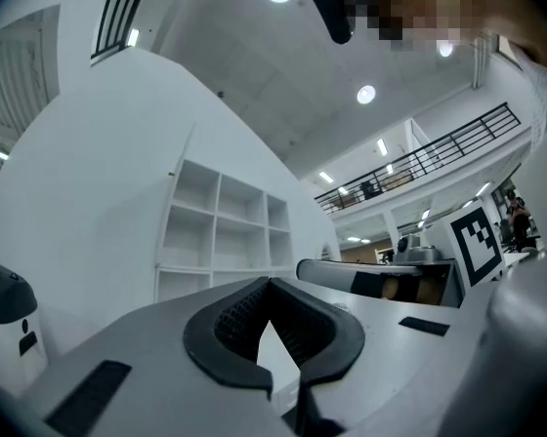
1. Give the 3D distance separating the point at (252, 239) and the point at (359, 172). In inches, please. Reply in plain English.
The actual distance between the point at (252, 239) and the point at (359, 172) is close to 209.8 inches.
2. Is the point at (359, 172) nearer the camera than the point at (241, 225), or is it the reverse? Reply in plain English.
Comparing the point at (359, 172) and the point at (241, 225), the smaller distance from the camera belongs to the point at (241, 225).
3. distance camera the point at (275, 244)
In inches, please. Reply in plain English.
The camera sees the point at (275, 244) at a depth of 53.6 inches.
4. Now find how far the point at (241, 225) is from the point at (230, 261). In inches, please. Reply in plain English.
The real-world distance between the point at (230, 261) and the point at (241, 225) is approximately 11.6 inches.
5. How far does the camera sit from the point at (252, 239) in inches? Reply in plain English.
The point at (252, 239) lies at roughly 46.0 inches from the camera.
